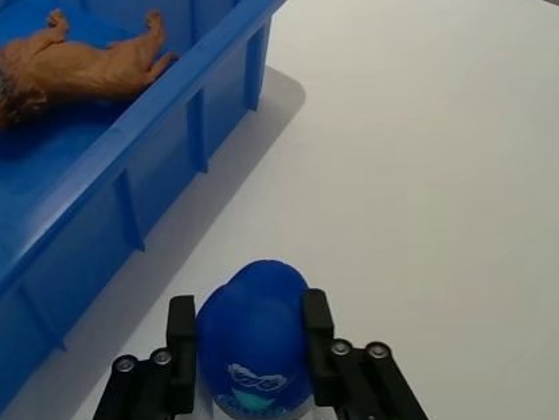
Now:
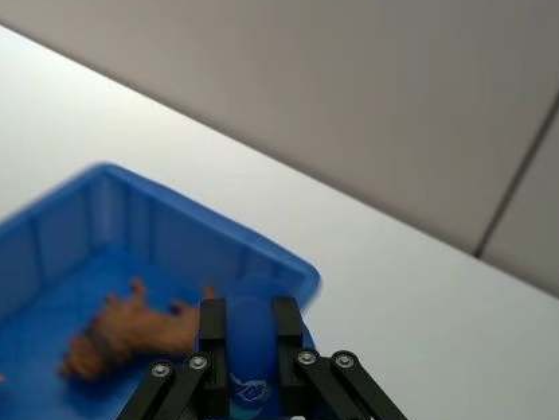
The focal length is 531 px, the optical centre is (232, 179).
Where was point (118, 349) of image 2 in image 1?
[28, 88]
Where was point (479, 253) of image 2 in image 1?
out of view
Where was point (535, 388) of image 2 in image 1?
out of view
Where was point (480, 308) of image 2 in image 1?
[513, 40]
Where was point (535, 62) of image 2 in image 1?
out of view
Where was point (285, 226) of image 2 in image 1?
out of view
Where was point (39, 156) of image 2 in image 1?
out of view
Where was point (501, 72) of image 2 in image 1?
out of view
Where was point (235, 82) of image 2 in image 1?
out of view
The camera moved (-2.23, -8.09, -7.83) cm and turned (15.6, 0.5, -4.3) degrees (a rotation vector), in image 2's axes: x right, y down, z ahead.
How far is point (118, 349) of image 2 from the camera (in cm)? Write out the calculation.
Match in image 1: (28, 88)
Lens distortion: small
Corrected for the turn = (28, 88) rotated by (-15.6, -0.5, 4.3) degrees = (27, 218)
Parallax in y = 218 - 349 = -131 px
Pixels from centre = 218 - 179 = 39 px
Depth = (focal length · move down - pixels from centre · move ahead) / parallax = (531 · (-8.09) - 39 · (-7.83)) / (-131) = (-4295.79 - (-305.37)) / (-131) = -3990.42 / (-131) = 30.5 cm
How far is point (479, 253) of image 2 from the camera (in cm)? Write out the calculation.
Match in image 1: out of view, so can't triangulate
Depth ≈ 44.7 cm
